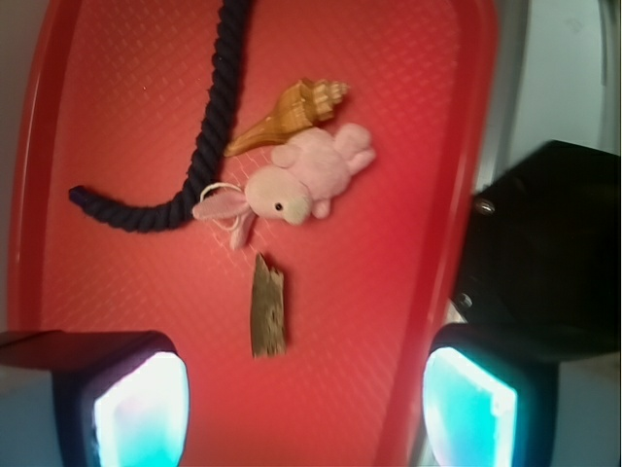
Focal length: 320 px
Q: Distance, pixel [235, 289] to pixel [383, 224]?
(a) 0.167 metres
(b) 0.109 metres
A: (b) 0.109 metres
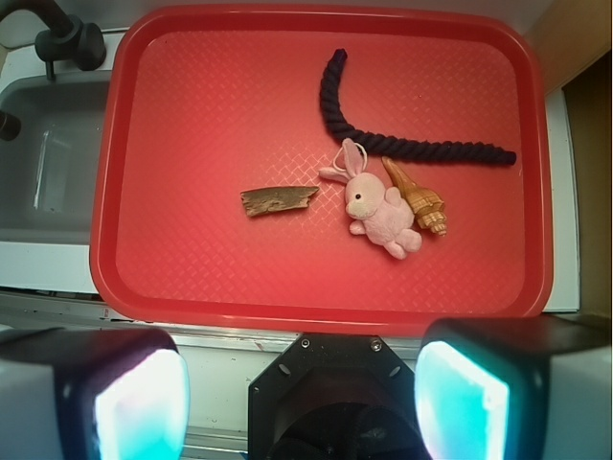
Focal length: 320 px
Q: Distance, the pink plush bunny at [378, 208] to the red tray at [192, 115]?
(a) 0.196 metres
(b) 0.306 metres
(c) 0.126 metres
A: (a) 0.196 metres
